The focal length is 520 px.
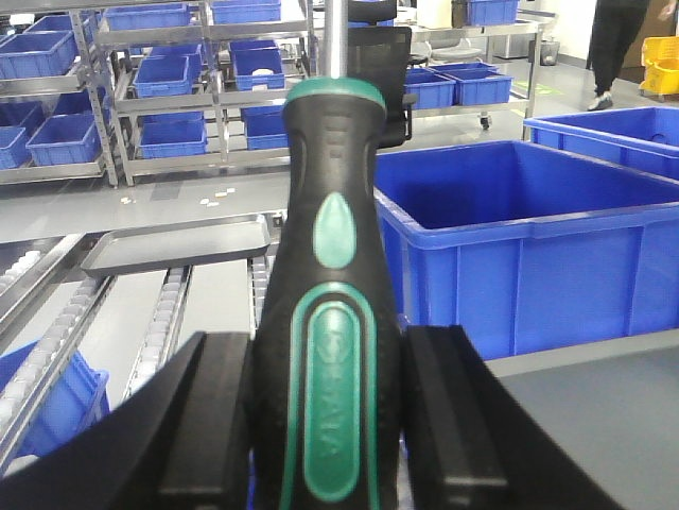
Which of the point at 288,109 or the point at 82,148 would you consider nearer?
the point at 288,109

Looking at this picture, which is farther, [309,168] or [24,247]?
[24,247]

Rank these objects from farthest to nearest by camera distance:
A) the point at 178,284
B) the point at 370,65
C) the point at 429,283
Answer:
the point at 370,65 > the point at 178,284 > the point at 429,283

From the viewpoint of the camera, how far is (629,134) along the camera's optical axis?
127.0 centimetres

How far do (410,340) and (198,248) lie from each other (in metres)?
0.95

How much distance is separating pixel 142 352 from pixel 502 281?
452mm

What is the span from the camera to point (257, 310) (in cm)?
64.7

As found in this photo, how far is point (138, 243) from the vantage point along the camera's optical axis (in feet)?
3.53

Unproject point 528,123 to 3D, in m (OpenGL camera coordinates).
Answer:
(0.451, 0.245, -1.179)

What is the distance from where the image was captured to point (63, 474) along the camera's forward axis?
69 mm

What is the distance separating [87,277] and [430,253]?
2.233 feet

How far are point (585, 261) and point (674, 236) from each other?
10.0 centimetres

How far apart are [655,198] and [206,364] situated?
695 mm

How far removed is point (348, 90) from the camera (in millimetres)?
120

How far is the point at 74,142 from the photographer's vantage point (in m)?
3.30

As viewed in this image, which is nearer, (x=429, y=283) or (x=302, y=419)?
(x=302, y=419)

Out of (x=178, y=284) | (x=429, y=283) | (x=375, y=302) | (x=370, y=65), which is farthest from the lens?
(x=370, y=65)

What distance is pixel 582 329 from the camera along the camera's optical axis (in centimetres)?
58.2

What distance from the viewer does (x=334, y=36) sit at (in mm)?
156

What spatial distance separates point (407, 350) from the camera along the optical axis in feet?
0.34

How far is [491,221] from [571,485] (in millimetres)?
976

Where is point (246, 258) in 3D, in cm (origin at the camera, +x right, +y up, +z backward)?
(-15.3, -4.9, -98.1)

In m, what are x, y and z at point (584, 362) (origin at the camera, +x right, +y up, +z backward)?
(0.277, -0.141, -0.571)
